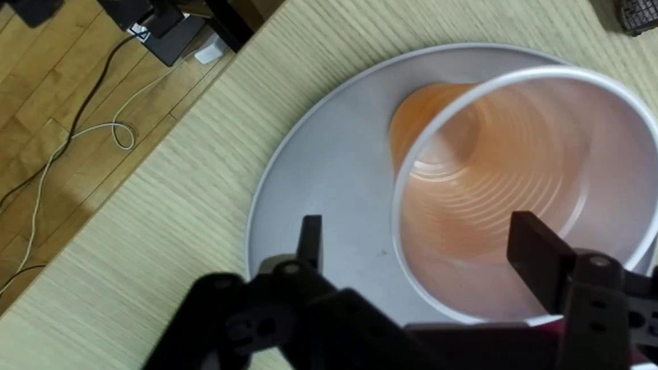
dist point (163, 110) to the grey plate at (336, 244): 81.5 centimetres.
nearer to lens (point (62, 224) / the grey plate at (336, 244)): The grey plate at (336, 244).
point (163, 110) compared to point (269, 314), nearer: Point (269, 314).
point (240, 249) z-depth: 27.5 centimetres.
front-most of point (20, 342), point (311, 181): Point (311, 181).
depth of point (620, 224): 16.2 centimetres.
